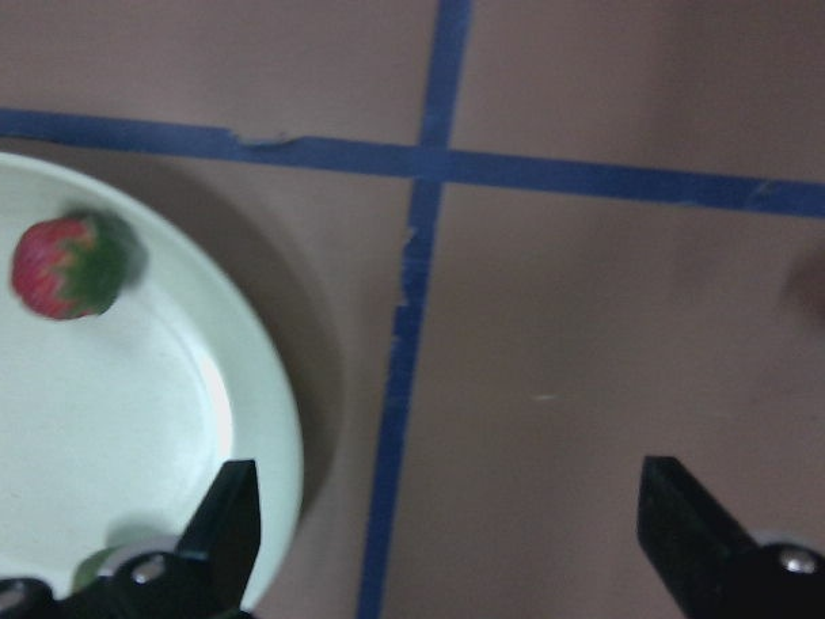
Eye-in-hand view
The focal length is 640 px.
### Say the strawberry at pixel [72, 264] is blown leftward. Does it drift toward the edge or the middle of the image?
The edge.

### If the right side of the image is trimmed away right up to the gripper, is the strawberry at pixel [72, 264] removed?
No.

